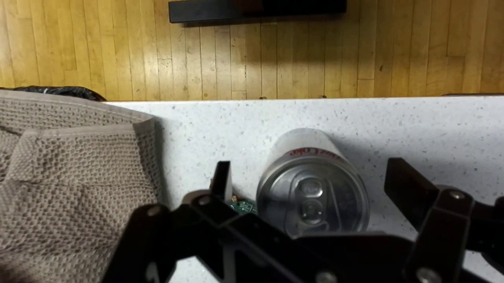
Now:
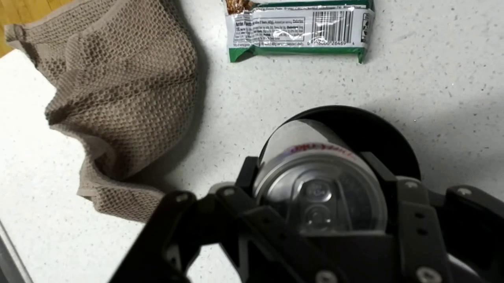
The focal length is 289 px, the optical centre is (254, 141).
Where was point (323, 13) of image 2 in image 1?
hidden
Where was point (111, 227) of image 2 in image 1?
out of view
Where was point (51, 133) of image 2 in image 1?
out of view
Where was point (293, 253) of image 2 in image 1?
on the gripper
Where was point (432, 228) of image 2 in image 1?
on the gripper
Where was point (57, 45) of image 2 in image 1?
[8, 133]
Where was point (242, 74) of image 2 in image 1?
hidden
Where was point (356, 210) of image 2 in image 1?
moved
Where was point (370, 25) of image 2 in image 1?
hidden
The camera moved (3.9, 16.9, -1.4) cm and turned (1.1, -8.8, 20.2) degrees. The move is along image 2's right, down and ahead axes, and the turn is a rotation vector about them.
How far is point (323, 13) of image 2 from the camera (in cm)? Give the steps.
In image 1: hidden, so can't triangulate
Depth by eye: about 24.2 cm
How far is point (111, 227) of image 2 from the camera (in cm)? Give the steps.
In image 1: out of view, so can't triangulate
Depth by eye: about 34.7 cm
